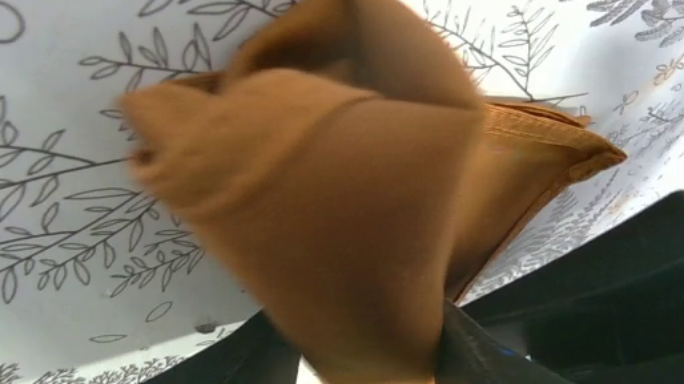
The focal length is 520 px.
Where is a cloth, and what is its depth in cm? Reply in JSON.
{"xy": [341, 165], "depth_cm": 8.1}
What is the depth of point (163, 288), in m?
0.12
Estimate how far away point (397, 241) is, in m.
0.10
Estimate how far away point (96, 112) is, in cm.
7.7
